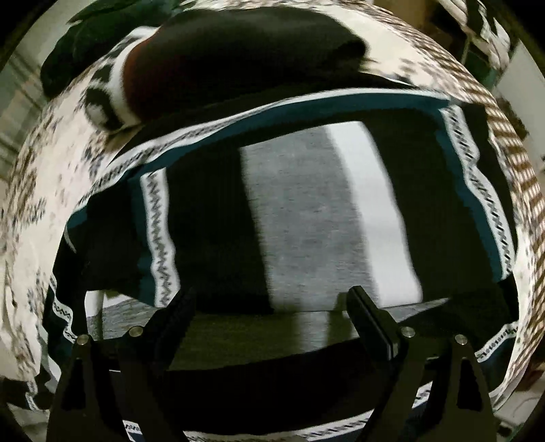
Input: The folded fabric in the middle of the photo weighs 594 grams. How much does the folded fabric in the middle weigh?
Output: 594 grams
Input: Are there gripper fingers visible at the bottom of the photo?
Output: Yes, gripper fingers are visible at the bottom.
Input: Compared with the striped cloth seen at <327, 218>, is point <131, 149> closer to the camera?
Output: no
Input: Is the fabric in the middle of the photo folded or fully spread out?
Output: It is folded.
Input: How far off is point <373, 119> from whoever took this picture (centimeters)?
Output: 15.8cm
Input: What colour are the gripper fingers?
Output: Black
